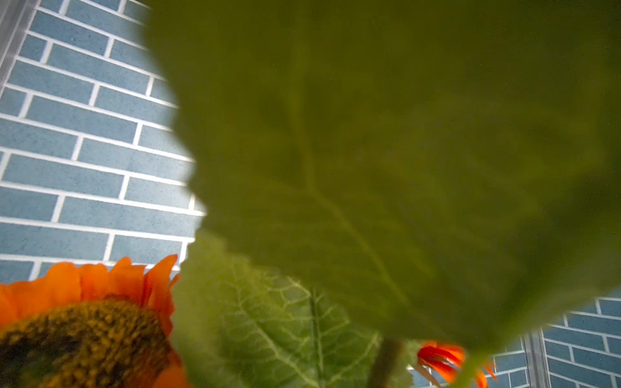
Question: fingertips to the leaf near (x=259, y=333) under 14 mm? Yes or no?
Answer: No.

